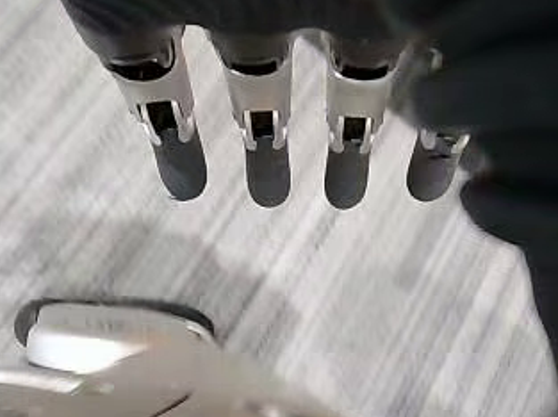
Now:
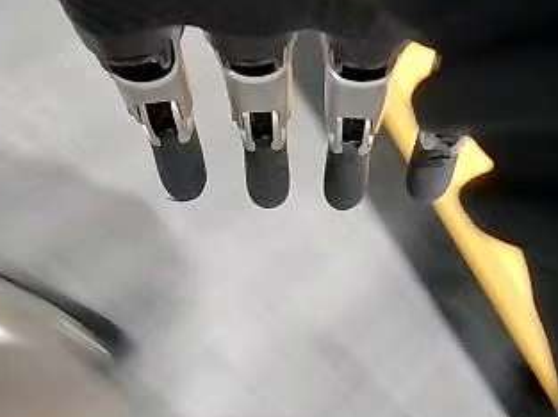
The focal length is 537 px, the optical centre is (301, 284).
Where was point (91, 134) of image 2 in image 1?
[128, 131]
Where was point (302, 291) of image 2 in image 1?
[375, 225]
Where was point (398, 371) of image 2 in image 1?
[499, 279]
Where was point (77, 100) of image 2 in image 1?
[105, 102]
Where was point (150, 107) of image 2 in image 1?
on the gripper
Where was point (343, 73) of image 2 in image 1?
on the gripper
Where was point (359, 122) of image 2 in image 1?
on the gripper
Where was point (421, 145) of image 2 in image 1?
on the gripper
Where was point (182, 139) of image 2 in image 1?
on the gripper
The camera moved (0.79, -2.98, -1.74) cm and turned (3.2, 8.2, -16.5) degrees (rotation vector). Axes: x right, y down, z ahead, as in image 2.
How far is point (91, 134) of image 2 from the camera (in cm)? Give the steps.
Match in image 1: (128, 131)
Lens distortion: small
Corrected for the turn = (128, 131) rotated by (-3.2, -8.2, 16.5) degrees = (93, 100)
Disparity in y = 100 - 134 = -34 px
Pixels from centre = 100 - 284 = -184 px
Depth = (focal length * move down - pixels from centre * move ahead) / disparity = (537 * (-2.98) - (-184) * (-1.74)) / (-34) = (-1600.26 - 320.16) / (-34) = -1920.42 / (-34) = 56.5 cm
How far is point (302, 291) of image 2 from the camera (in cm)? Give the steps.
Match in image 1: (375, 225)
Lens distortion: small
Corrected for the turn = (375, 225) rotated by (-3.2, -8.2, 16.5) degrees = (308, 267)
Disparity in y = 267 - 291 = -24 px
Pixels from centre = 267 - 284 = -17 px
Depth = (focal length * move down - pixels from centre * move ahead) / disparity = (537 * (-2.98) - (-17) * (-1.74)) / (-24) = (-1600.26 - 29.58) / (-24) = -1629.84 / (-24) = 67.9 cm
